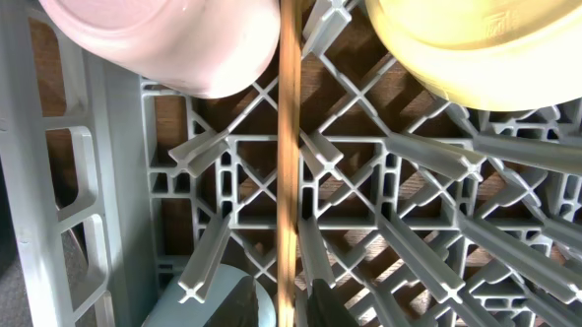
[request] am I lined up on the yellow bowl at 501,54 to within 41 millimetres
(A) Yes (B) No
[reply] B
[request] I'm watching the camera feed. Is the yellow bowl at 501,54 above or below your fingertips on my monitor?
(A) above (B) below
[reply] A
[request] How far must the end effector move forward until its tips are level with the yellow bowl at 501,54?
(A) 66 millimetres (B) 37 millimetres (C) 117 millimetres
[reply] B
